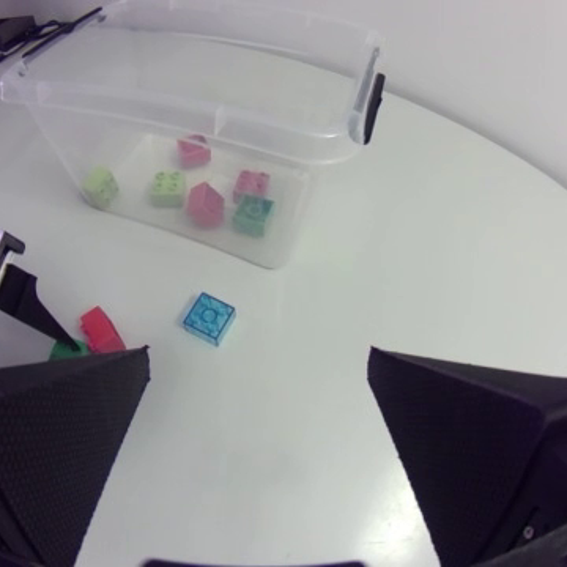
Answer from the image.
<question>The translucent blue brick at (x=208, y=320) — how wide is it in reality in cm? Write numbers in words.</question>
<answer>Three centimetres.</answer>
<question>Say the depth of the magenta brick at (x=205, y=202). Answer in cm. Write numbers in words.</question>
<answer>Twenty-seven centimetres.</answer>
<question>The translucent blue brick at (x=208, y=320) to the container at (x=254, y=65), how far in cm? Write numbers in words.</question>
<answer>Twenty-five centimetres.</answer>
